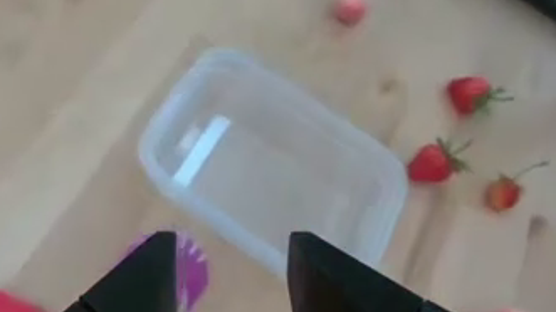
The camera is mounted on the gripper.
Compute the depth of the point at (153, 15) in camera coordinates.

43.8 cm.

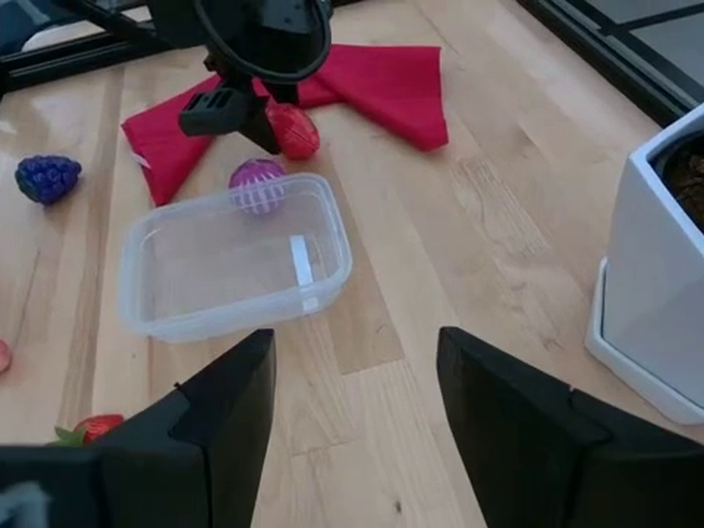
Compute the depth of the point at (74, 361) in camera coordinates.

35.7 cm.

